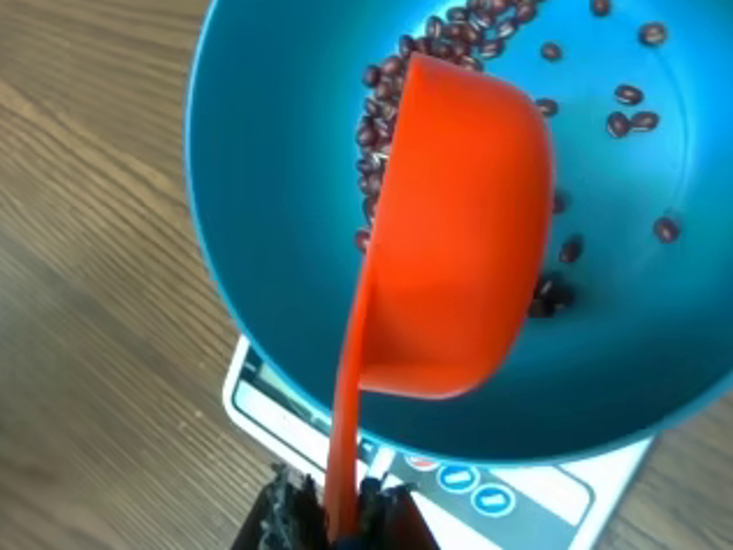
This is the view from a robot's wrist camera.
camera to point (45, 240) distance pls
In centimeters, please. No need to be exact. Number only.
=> 38
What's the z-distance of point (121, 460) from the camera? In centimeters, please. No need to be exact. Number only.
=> 36
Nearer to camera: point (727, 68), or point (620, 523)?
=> point (727, 68)
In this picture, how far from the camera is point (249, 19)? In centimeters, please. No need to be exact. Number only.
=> 22
